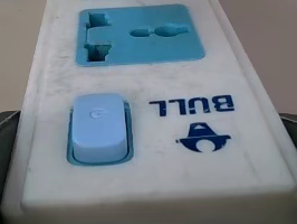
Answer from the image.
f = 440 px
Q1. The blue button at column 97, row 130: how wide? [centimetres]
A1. ~1.2 cm.

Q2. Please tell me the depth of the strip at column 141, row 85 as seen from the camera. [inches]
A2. ~3.8 in.

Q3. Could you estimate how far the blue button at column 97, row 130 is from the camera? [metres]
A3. ~0.081 m.

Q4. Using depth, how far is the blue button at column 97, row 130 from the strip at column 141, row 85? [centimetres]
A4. ~2.0 cm.

